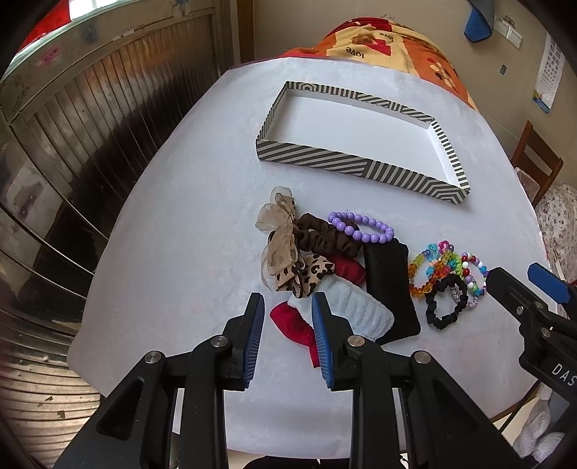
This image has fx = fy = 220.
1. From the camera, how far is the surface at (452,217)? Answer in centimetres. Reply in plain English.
Seen from the camera, the surface at (452,217) lies at a depth of 26.9 cm.
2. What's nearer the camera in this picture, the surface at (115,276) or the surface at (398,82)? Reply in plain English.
When the surface at (115,276) and the surface at (398,82) are compared by distance to the camera, the closer is the surface at (115,276).
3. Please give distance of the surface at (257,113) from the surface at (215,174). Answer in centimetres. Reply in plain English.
The distance from the surface at (257,113) to the surface at (215,174) is 17.0 cm.
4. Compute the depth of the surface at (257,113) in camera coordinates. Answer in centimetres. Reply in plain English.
Seen from the camera, the surface at (257,113) lies at a depth of 35.8 cm.
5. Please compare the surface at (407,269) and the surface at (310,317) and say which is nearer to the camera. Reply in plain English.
Checking the surface at (407,269) against the surface at (310,317), the one with less depth is the surface at (310,317).
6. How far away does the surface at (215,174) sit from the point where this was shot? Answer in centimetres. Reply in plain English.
Measured from the camera, the surface at (215,174) is 28.0 cm away.
